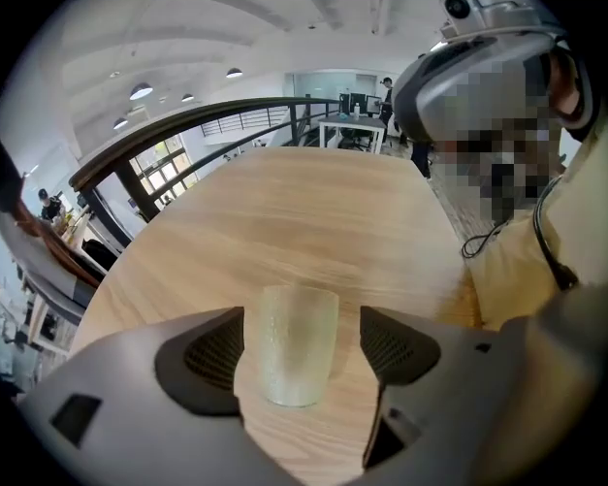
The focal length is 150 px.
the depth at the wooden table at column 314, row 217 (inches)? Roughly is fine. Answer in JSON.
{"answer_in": 11}
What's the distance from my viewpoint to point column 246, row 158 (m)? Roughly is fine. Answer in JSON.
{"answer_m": 0.56}
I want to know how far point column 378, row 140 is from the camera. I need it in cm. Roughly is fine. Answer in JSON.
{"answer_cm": 132}
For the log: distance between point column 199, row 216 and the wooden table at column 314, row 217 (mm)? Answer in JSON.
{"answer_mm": 280}
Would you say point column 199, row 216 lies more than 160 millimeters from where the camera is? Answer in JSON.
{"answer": true}
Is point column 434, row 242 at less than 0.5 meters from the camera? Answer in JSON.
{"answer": true}
